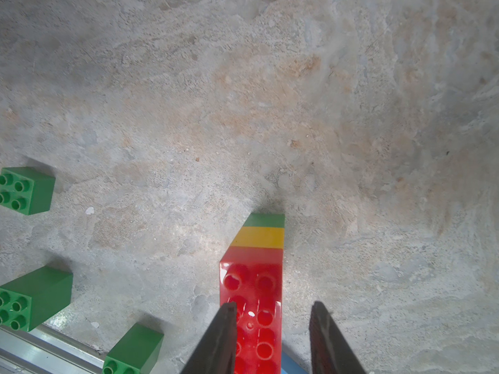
**How big is the gap between the gripper tips and the studs-up green brick at x=30, y=299 in mm?**
roughly 237 mm

